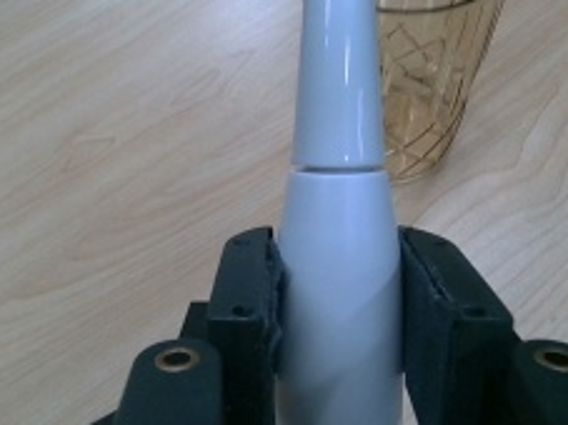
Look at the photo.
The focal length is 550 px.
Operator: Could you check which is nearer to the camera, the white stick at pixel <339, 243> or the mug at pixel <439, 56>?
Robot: The white stick
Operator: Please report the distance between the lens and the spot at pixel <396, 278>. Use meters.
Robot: 0.09 meters
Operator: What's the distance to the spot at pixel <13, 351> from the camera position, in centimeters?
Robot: 23 centimeters
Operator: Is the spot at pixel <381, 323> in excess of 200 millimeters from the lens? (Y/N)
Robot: N
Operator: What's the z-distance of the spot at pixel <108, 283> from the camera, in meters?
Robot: 0.25 meters
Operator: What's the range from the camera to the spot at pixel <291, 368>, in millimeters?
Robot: 95 millimeters
